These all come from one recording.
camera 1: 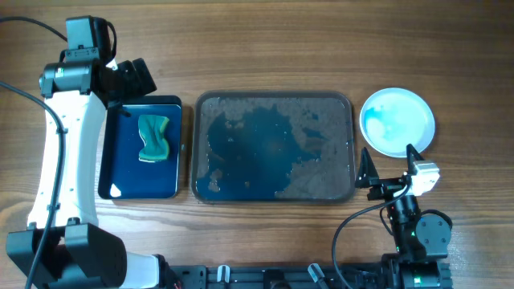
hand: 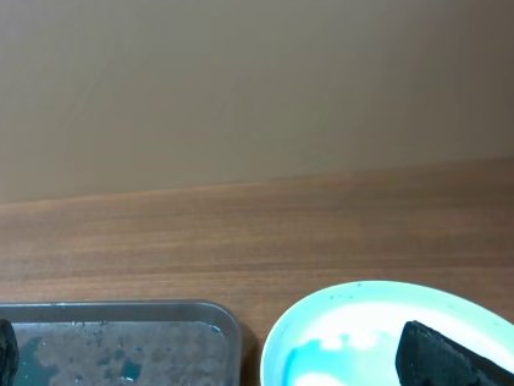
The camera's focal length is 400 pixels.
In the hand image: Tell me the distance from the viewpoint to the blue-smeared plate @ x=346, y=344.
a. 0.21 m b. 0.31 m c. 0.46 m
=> b.
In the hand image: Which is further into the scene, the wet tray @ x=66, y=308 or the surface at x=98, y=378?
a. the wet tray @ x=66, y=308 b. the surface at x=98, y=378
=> a.
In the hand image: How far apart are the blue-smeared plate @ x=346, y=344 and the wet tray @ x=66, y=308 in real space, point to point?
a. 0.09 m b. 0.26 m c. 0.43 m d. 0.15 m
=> b.
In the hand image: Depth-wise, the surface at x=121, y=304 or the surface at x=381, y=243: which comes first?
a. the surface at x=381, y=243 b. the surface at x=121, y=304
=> b.
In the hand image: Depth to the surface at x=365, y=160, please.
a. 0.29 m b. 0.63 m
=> b.
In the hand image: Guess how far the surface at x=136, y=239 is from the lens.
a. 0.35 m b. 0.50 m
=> b.
